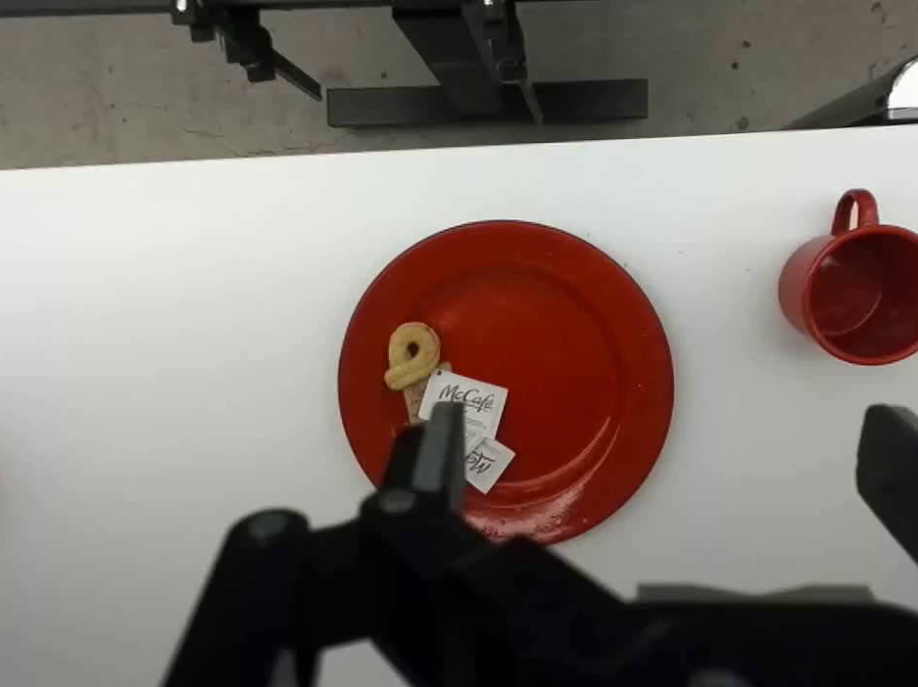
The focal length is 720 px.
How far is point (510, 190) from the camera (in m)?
0.557
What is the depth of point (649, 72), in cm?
145.0
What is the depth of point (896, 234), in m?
0.465
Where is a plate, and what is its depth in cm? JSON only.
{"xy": [561, 362], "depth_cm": 56.9}
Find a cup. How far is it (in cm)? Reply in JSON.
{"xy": [862, 292], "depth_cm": 53.6}
